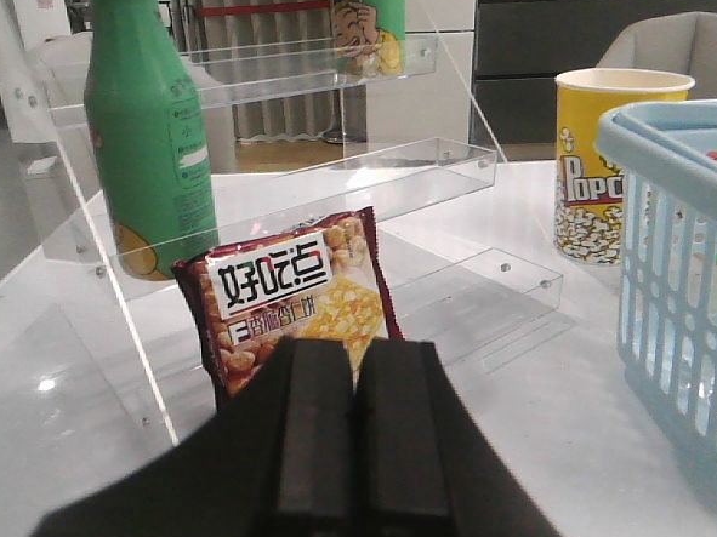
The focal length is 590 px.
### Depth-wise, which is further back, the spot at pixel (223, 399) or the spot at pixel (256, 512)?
spot at pixel (223, 399)

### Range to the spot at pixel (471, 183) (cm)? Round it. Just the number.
53

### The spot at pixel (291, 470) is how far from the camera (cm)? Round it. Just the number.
8

